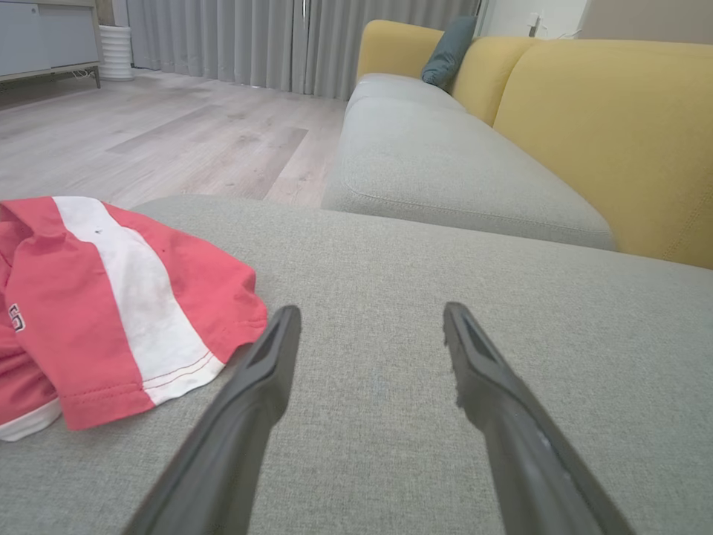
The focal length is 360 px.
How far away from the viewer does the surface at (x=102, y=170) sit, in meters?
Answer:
It's about 1.398m away.
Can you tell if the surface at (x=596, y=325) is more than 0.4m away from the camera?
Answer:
no
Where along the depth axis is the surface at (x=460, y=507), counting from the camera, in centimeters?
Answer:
Approximately 17.6cm.
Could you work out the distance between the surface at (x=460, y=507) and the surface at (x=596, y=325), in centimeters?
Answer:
Approximately 21.3cm.
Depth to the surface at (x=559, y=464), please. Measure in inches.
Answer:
2.2in from the camera.
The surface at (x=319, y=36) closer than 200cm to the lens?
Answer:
no
